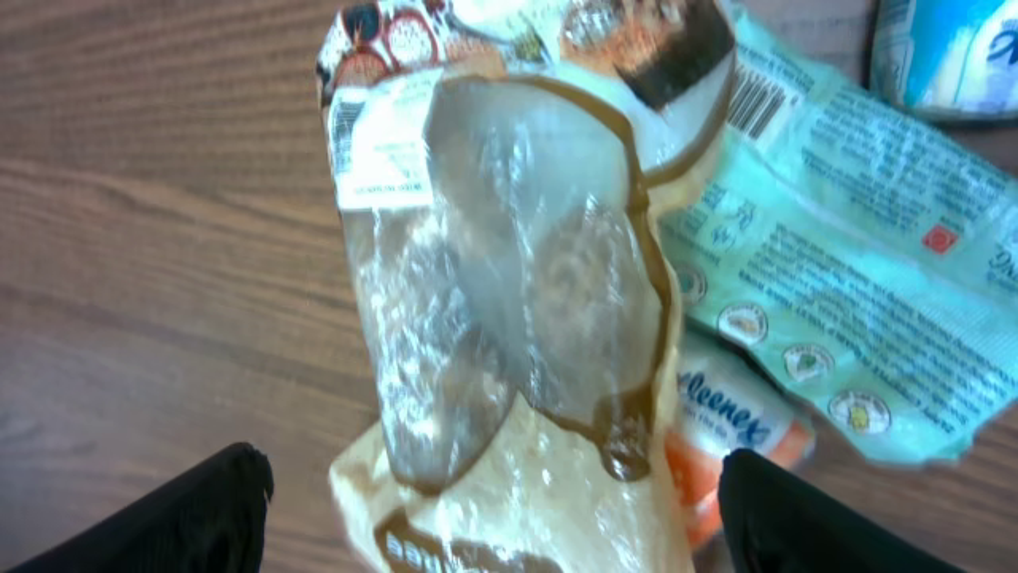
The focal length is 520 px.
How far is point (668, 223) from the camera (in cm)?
14.3
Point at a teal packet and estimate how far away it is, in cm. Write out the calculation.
Position in the image: (843, 245)
Endpoints: (768, 369), (922, 125)
Size in pixels = sqrt((922 - 768)^2 + (369 - 125)^2) = 289 px
Real size ≈ 6.7 cm
Distance from the camera = focal length * real size / size in pixels = 520 * 6.7 / 289 = 12.1 cm
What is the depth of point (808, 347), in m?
0.13
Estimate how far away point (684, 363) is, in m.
0.14
